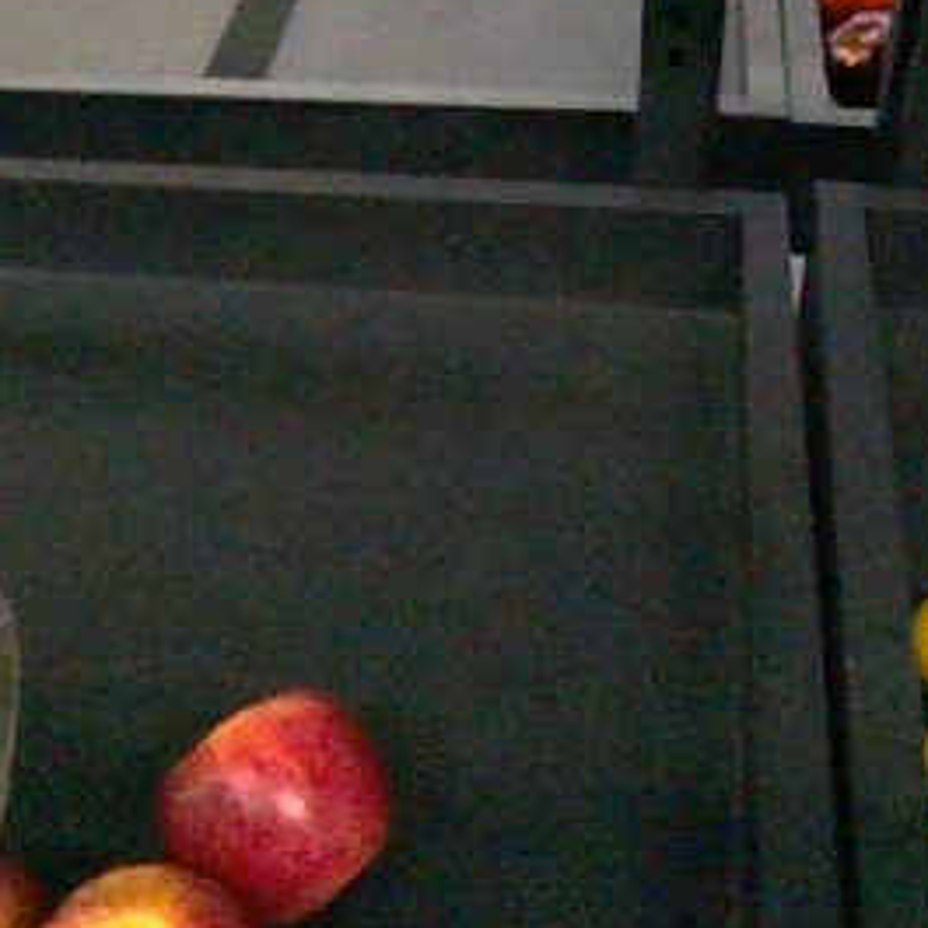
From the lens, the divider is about 61.2 cm away.
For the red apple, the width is 7.7 cm.
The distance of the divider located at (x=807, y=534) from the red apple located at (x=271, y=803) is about 26.1 cm.
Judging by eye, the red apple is 49.2 cm from the camera.
